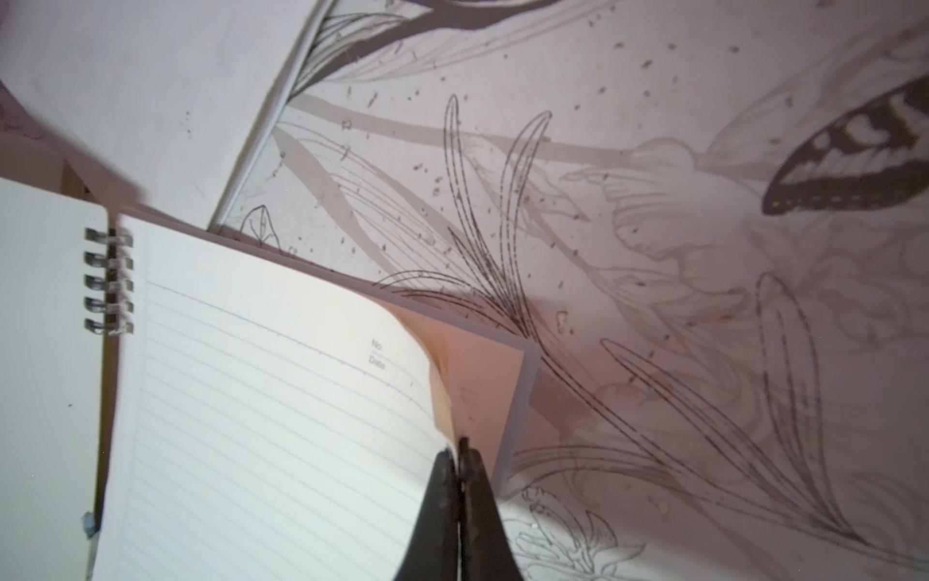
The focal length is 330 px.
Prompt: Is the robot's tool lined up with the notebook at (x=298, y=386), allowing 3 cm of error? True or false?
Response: False

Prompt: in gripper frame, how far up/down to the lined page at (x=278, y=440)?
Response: 2.0 cm down

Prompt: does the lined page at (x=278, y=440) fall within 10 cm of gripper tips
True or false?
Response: True

